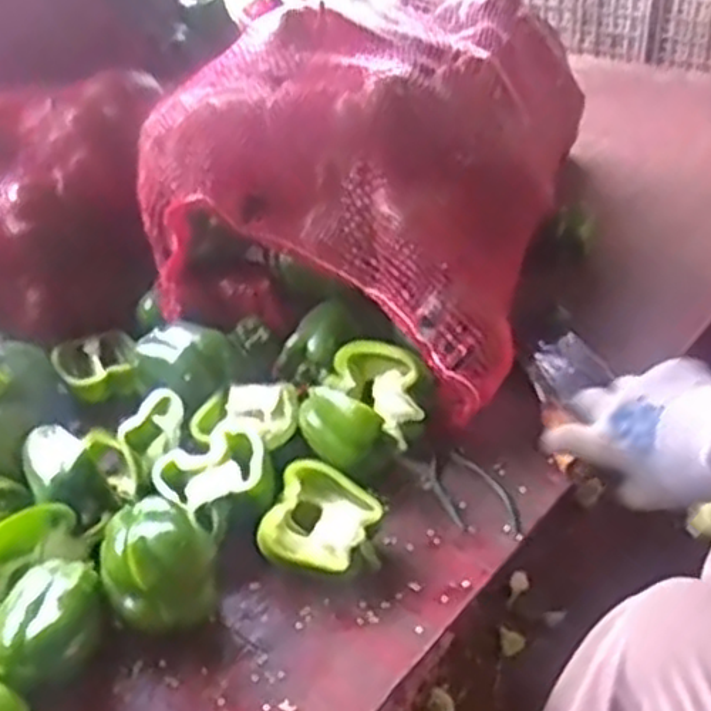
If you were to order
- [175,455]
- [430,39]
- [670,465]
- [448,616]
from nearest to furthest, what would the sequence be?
[670,465] → [448,616] → [175,455] → [430,39]

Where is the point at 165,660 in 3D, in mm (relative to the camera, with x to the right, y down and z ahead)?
(-140, 224, 666)

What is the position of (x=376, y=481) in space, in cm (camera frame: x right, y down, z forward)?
(1.9, 12.0, 87.4)

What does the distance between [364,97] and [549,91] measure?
1.064 ft

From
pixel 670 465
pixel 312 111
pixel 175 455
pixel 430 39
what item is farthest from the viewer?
pixel 430 39

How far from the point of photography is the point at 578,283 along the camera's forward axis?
1.116 meters

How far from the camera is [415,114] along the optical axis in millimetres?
917

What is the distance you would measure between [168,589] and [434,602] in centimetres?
20.4

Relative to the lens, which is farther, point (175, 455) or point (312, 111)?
point (312, 111)

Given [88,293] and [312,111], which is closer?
[312,111]

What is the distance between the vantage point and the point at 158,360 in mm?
895

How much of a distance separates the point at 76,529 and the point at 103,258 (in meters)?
0.389

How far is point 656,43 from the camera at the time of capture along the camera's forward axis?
227.5 centimetres

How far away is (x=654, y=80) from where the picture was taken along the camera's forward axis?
1.697m

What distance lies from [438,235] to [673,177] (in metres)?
0.646

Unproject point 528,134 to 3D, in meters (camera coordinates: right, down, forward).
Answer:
(0.191, -0.244, 1.042)

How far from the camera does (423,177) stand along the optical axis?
925mm

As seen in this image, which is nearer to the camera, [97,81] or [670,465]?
[670,465]

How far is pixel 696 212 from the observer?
1.322 meters

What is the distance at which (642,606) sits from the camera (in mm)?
610

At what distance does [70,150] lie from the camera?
1030 mm

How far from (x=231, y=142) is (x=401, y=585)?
46.2cm

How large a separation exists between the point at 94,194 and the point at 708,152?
0.951 metres
